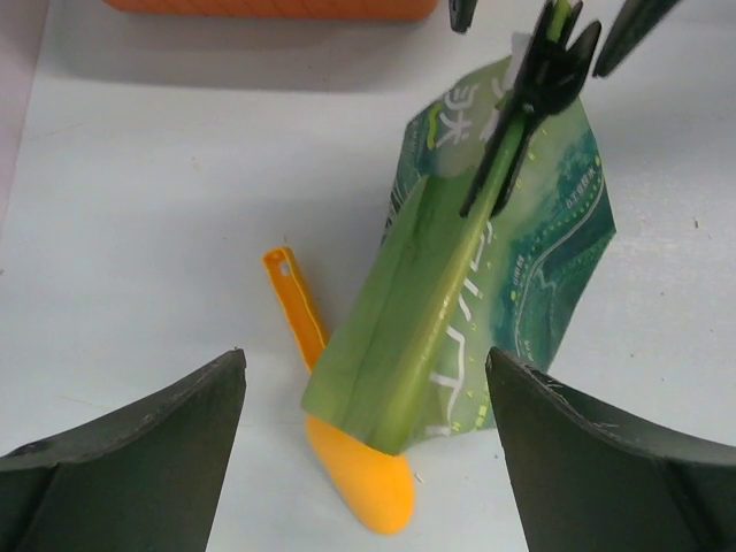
Seen from the camera, pixel (228, 534) lies at a depth of 364 mm.
Measured from the camera, pixel (69, 383) is 406 mm away.
The distance between the lens and pixel (70, 107) is 437 mm.
Pixel (250, 238) is at a depth of 388 mm.
The depth of pixel (449, 59) is 373 mm.
Straight-line distance, pixel (70, 107) to pixel (250, 238): 240 mm.
